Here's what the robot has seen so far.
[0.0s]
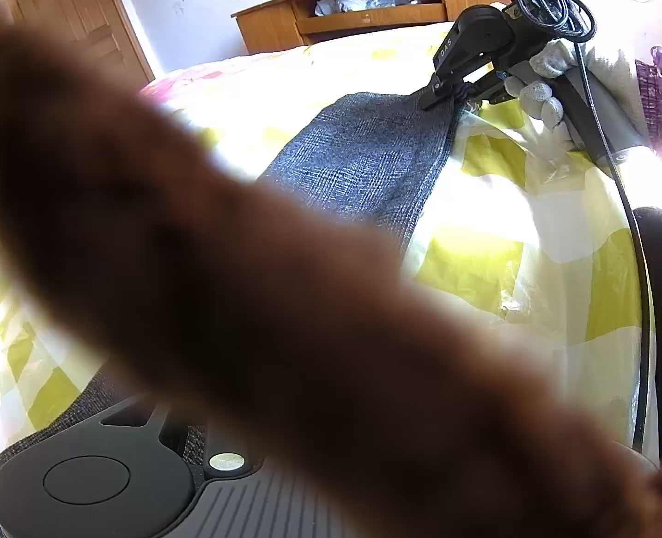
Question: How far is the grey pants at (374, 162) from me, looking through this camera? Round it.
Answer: About 27 centimeters.

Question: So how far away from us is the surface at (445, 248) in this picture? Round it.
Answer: About 19 centimeters.

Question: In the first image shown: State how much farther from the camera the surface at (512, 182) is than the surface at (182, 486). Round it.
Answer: About 17 centimeters.

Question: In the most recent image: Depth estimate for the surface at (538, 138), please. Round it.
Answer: About 24 centimeters.

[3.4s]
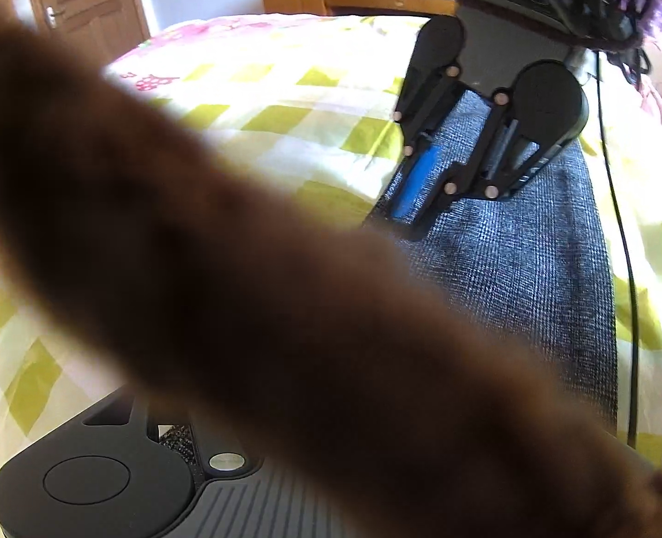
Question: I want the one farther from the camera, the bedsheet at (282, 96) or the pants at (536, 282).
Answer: The bedsheet.

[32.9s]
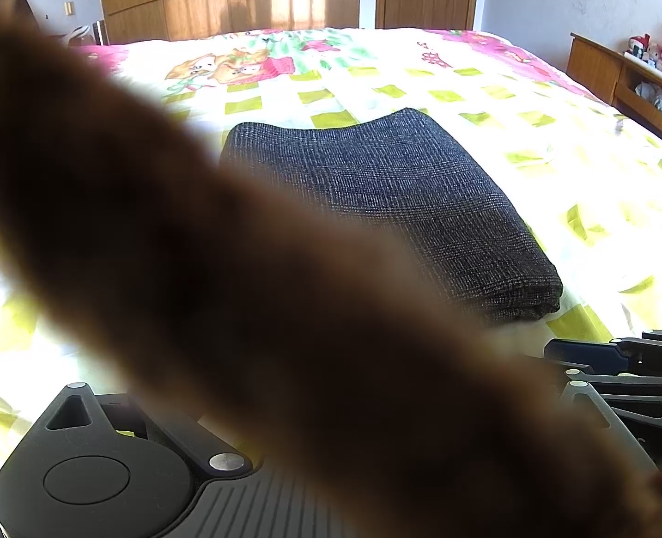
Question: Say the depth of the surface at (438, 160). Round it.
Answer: About 27 centimeters.

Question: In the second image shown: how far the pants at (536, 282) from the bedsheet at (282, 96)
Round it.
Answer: About 32 centimeters.

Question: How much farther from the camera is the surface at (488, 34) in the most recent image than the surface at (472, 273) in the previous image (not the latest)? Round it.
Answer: 95 centimeters.

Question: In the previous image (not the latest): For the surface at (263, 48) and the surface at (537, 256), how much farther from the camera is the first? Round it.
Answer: About 30 centimeters.

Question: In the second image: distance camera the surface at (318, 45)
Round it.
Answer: About 48 centimeters.

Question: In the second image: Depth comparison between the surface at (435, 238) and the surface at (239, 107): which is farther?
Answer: The surface at (239, 107).

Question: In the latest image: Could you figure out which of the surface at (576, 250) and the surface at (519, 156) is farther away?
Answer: The surface at (519, 156).

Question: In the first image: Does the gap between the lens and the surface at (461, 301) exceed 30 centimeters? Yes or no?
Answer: No.

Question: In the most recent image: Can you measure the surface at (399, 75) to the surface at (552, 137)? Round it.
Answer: About 29 centimeters.

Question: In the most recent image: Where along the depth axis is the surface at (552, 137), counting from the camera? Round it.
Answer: About 40 centimeters.

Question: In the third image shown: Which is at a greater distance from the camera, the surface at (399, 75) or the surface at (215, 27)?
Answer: The surface at (215, 27).

